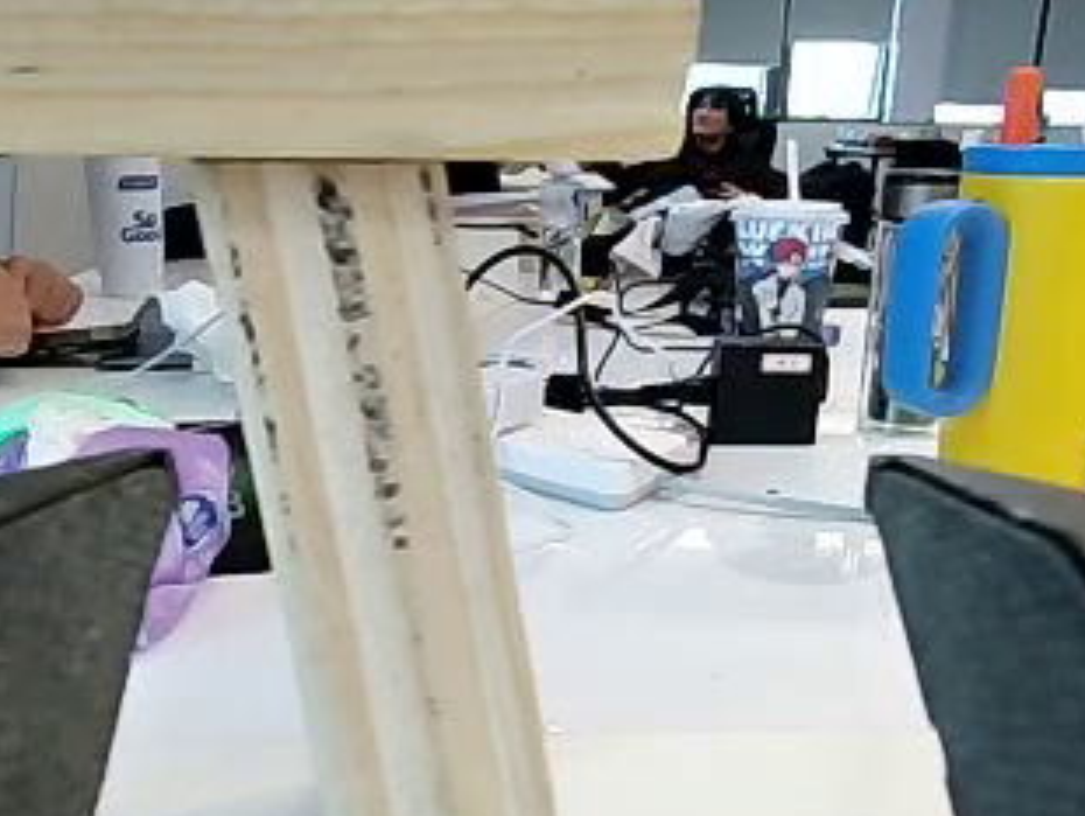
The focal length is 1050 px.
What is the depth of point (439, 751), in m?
0.16
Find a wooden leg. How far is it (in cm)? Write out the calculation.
Pixel: (365, 411)
Opposite edges: (303, 687), (523, 644)
Apparent span = √((523 - 303)² + (687 - 644)²) = 224 px
Physical span ≈ 3.5 cm
Depth = focal length · physical span / apparent span = 1050 · 3.5 / 224 = 16.4 cm
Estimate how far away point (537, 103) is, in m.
0.14
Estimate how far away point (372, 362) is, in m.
0.15
